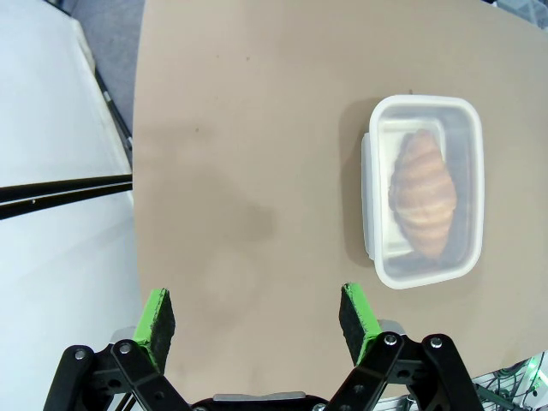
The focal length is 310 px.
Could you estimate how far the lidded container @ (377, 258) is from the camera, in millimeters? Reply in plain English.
From where the picture was taken, the lidded container @ (377, 258) is about 320 millimeters away.

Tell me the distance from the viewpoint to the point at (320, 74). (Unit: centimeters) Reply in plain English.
The distance between the lens and the point at (320, 74) is 31.8 centimeters.

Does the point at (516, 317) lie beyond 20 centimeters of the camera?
Yes

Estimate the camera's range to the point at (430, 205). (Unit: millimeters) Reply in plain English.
Looking through the camera, the point at (430, 205) is about 339 millimeters away.

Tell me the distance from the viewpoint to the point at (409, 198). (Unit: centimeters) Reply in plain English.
The point at (409, 198) sits 34.0 centimeters from the camera.

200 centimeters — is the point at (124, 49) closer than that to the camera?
Yes

